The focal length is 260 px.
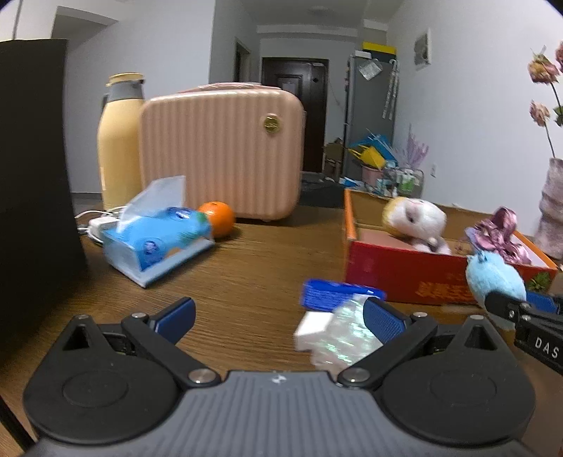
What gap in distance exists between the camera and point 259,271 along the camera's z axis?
13.33 inches

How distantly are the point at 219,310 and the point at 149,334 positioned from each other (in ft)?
0.63

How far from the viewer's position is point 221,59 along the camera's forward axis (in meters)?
2.44

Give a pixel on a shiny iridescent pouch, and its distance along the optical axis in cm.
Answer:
(337,333), 18.2 cm

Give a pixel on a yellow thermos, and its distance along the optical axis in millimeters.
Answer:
(117,140), 446 millimeters

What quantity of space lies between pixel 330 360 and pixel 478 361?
128 millimetres

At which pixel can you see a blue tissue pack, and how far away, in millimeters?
(158, 231), 302 millimeters

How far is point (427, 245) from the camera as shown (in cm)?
30.3

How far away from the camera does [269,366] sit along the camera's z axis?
0.661ft

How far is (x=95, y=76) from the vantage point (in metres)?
2.28

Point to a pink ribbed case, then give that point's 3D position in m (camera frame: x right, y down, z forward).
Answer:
(221, 150), at (-0.099, -0.143, 0.424)

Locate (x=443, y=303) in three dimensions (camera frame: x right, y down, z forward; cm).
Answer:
(19.8, 8.4, 26.7)

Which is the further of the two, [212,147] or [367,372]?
[212,147]

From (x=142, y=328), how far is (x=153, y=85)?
3093 millimetres

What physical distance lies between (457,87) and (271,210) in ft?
5.28

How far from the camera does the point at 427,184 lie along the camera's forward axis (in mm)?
1775

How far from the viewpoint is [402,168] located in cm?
189.0

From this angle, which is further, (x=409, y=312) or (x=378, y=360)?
(x=409, y=312)

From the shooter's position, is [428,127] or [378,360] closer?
[378,360]

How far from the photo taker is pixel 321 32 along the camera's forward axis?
3.43m

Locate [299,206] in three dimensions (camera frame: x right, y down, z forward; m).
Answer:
(0.043, -0.063, 0.580)
